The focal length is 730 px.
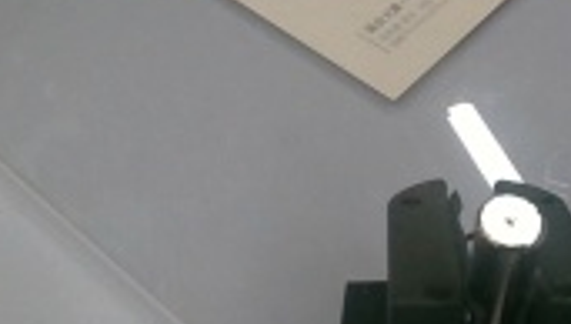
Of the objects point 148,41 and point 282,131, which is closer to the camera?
point 282,131

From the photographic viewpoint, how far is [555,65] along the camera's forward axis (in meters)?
0.158

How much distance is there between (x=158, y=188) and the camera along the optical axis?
154mm

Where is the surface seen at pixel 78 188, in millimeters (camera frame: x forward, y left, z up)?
(157, 41, -6)

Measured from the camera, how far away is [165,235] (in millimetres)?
148

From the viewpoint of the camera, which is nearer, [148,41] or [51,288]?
[51,288]

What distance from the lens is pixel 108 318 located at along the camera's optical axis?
5.49 inches

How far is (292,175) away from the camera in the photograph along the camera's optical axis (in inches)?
5.96

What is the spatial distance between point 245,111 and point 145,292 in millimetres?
45

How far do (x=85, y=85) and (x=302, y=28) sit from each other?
0.166 ft

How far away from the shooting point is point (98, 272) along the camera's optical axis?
0.477 feet

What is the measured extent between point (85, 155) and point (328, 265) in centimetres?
5.9

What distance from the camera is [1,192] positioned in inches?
6.30

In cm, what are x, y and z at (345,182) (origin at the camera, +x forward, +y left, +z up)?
(14.8, -1.3, -0.4)

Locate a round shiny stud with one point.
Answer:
(515, 222)

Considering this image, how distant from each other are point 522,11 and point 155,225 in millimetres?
97

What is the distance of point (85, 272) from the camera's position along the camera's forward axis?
0.478 ft
